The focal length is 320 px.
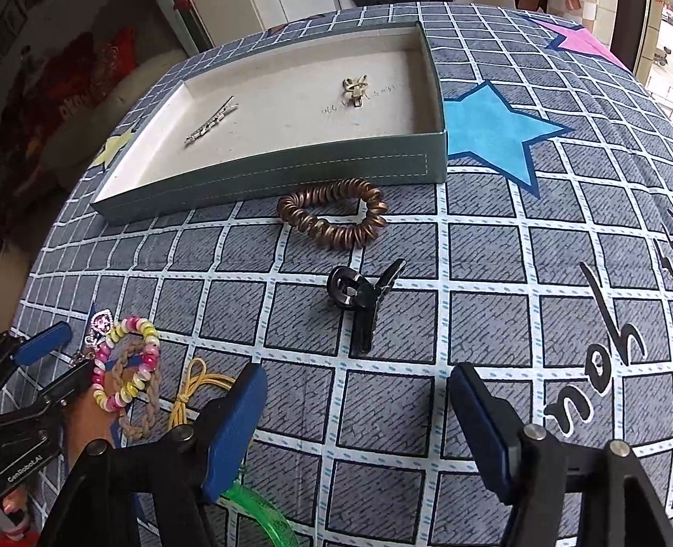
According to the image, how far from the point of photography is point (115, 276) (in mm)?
211

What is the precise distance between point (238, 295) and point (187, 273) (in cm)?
4.7

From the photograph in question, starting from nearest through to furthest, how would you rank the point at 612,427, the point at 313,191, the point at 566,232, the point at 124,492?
the point at 124,492
the point at 612,427
the point at 566,232
the point at 313,191

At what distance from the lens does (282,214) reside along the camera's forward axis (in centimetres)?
16.6

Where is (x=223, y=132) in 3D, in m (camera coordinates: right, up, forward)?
(-0.104, 0.129, 0.260)

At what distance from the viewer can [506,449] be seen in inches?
2.48

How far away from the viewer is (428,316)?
13.7 centimetres

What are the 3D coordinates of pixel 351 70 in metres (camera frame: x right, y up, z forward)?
(0.011, 0.193, 0.261)

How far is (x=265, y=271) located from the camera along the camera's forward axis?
0.561 ft

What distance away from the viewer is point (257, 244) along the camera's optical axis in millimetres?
180

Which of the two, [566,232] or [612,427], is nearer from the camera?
[612,427]

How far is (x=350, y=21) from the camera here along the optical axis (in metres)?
0.36

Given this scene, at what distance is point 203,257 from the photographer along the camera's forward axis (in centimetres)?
19.1

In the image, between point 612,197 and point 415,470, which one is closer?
point 415,470

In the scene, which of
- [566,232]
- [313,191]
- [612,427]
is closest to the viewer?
[612,427]

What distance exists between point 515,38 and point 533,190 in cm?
27.2

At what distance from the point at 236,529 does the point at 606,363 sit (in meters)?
0.19

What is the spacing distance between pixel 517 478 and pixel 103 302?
0.27 m

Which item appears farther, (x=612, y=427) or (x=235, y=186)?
(x=235, y=186)

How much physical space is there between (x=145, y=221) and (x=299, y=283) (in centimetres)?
16.9

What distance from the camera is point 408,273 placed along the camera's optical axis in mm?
149

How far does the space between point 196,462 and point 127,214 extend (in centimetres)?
23.9

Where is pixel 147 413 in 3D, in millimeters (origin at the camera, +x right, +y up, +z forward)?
(-106, -76, 143)
